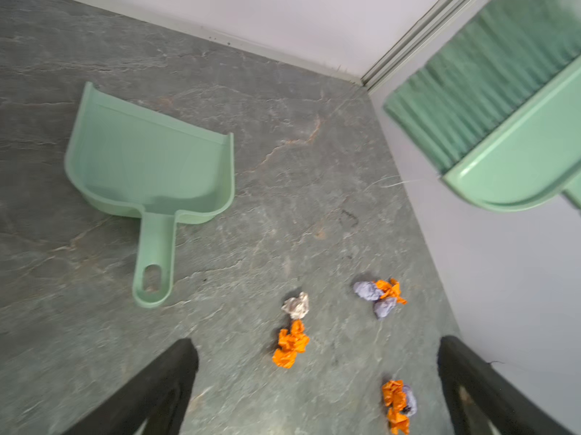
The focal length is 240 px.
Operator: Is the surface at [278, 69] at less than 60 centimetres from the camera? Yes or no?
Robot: Yes
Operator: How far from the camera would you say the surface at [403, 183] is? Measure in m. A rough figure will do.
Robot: Around 0.60 metres.
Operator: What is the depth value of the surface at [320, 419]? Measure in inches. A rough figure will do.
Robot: The camera is 11 inches from the surface at [320, 419].
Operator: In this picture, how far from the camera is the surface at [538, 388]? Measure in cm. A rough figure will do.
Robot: The depth is 48 centimetres.
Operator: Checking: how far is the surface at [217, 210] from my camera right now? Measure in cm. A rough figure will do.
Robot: The camera is 26 centimetres from the surface at [217, 210].
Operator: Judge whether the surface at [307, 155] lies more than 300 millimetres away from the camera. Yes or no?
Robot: Yes
